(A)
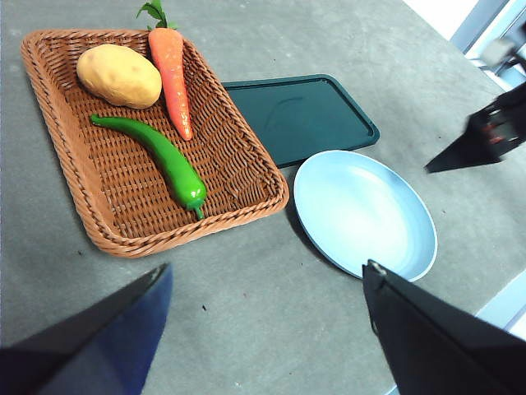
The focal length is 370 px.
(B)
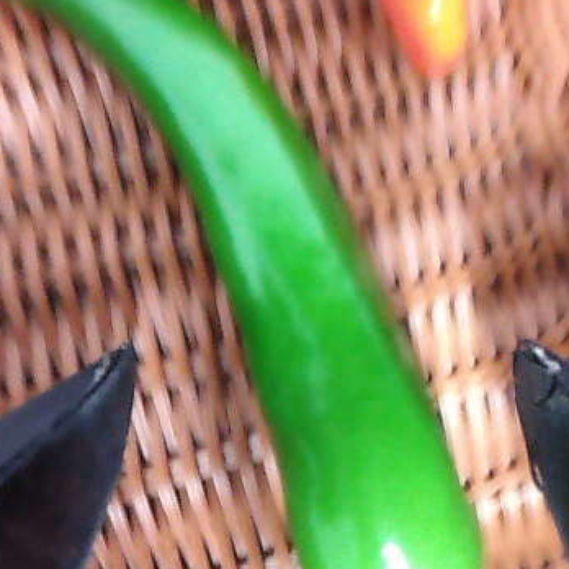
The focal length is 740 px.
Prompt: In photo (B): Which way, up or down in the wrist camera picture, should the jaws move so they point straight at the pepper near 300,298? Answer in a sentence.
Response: To be aimed dead at the pepper near 300,298, I should move in my camera view up.

